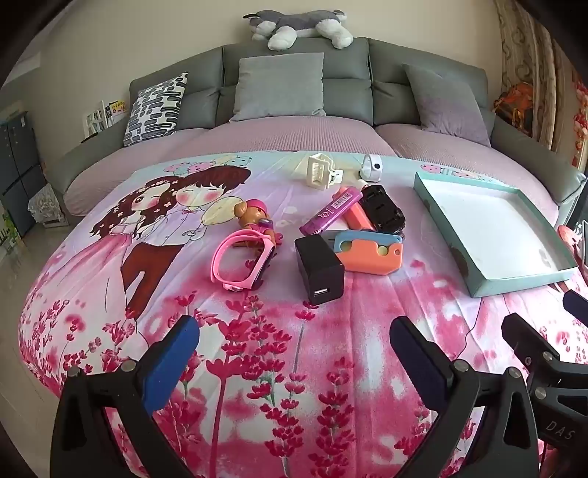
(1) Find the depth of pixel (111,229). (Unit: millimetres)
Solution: 304mm.
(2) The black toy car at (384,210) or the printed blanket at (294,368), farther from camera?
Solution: The black toy car.
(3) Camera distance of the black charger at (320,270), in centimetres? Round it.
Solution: 17cm.
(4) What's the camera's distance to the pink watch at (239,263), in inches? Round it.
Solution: 9in.
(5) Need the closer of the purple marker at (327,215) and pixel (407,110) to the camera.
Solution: The purple marker at (327,215).
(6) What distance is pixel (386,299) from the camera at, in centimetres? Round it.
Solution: 19cm.
